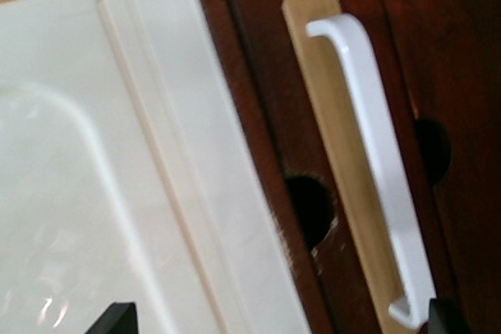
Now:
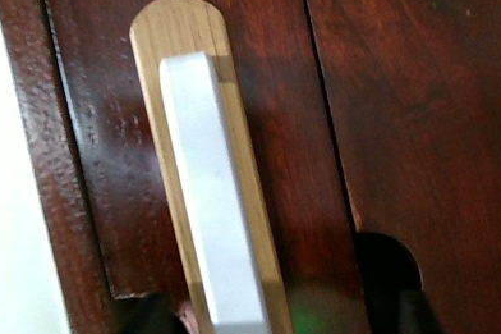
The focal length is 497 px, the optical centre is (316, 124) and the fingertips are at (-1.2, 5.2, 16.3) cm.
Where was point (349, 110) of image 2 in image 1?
[406, 44]
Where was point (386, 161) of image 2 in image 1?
[428, 74]
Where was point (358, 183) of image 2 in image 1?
[415, 89]
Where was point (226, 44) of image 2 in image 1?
[339, 7]
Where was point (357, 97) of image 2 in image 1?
[409, 36]
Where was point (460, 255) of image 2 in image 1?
[470, 128]
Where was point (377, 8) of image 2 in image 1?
out of view
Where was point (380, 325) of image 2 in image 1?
[430, 175]
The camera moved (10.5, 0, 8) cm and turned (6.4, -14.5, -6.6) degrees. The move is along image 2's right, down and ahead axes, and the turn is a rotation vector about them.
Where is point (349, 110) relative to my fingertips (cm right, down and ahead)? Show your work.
Match in image 1: (406, 44)
Lens distortion: small
Corrected for the turn = (406, 44) rotated by (-6.4, 14.5, 6.6) degrees = (550, 115)
Shift in x = 550 − 349 = 201 px
Pixels from centre = 550 − 316 = 234 px
Depth = (focal length × move right − pixels from centre × move ahead) / shift = (497 × 10.5 − 234 × 8) / 201 = (5218.5 − 1872) / 201 = 3346.5 / 201 = 16.6 cm
Right of the camera = (x − centre x) × depth / focal length = (349 − 316) × 16.6 / 497 = 1.1 cm
Down from the camera = (y − centre y) × depth / focal length = (110 − 124) × 16.6 / 497 = -0.5 cm
From the fingertips = (right, down, depth) − fingertips = (1.1, -0.5, 16.6) − (-1.2, 5.2, 16.3) = (2.3, -5.7, 0.3) cm
Would closing now pinch that exact spot? no
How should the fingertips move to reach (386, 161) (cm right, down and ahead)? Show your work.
Match in image 1: (428, 74)
Lens distortion: small
Corrected for the turn = (428, 74) rotated by (-6.4, 14.5, 6.6) degrees = (573, 150)
Shift in x = 573 − 386 = 187 px
Pixels from centre = 573 − 316 = 257 px
Depth = (focal length × move right − pixels from centre × move ahead) / shift = (497 × 10.5 − 257 × 8) / 187 = (5218.5 − 2056) / 187 = 3162.5 / 187 = 16.9 cm
Right of the camera = (x − centre x) × depth / focal length = (386 − 316) × 16.9 / 497 = 2.4 cm
Down from the camera = (y − centre y) × depth / focal length = (161 − 124) × 16.9 / 497 = 1.3 cm
From the fingertips = (right, down, depth) − fingertips = (2.4, 1.3, 16.9) − (-1.2, 5.2, 16.3) = (3.6, -3.9, 0.6) cm
Would closing now pinch that exact spot? no
